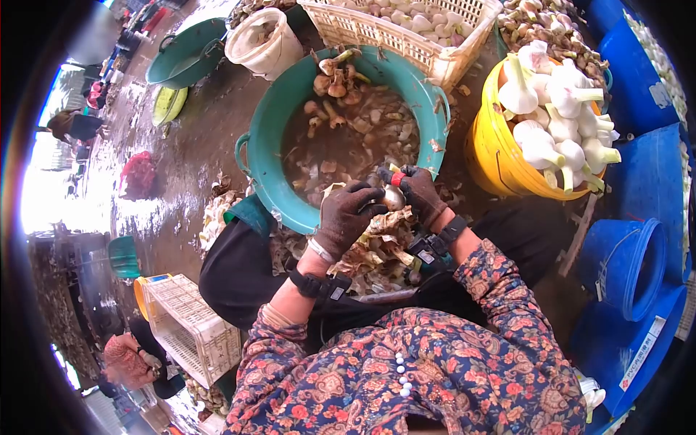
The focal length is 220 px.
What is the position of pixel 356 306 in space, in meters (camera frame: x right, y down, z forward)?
(-0.021, 0.173, 0.426)

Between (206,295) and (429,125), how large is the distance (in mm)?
661

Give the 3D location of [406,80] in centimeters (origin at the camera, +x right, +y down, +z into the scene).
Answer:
(11.0, -38.2, 52.1)

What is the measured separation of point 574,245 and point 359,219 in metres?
0.64

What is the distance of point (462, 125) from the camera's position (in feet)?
2.03

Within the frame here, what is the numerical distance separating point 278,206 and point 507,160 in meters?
0.55

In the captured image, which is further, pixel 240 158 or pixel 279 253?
pixel 279 253

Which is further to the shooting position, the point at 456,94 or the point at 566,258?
the point at 456,94

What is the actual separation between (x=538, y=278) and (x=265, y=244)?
63.8cm

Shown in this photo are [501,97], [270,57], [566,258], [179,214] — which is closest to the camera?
[501,97]

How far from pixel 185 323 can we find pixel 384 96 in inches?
43.46

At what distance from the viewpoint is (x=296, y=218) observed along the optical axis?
22.88 inches

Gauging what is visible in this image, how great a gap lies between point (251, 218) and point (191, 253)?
29.11 inches

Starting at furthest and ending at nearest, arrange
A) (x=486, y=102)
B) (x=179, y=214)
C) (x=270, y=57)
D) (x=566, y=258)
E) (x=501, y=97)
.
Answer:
(x=179, y=214) → (x=270, y=57) → (x=566, y=258) → (x=486, y=102) → (x=501, y=97)

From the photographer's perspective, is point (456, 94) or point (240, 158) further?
point (456, 94)

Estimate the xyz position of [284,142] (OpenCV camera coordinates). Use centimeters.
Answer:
(-26.7, -25.2, 66.3)

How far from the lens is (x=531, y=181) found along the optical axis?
308 mm

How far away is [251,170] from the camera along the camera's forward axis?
0.57 metres

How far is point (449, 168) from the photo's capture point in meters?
0.64

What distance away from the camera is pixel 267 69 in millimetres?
622

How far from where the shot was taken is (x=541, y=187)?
11.75 inches

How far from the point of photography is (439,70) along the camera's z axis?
1.490 ft

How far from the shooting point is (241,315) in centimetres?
36.2
